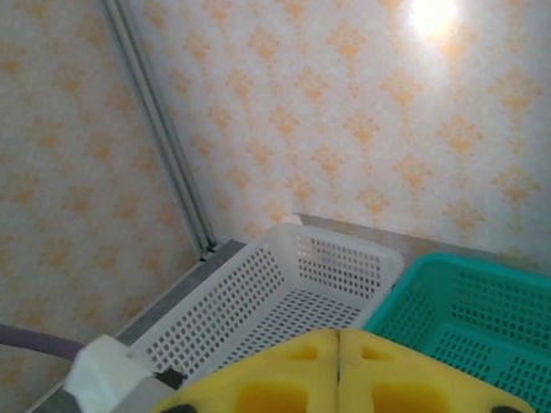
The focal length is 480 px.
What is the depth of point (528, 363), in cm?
62.2
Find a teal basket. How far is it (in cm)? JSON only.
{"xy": [541, 338], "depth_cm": 62.1}
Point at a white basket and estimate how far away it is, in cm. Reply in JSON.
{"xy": [301, 280], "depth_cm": 83.2}
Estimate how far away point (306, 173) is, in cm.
79.2
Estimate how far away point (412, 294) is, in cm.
65.3
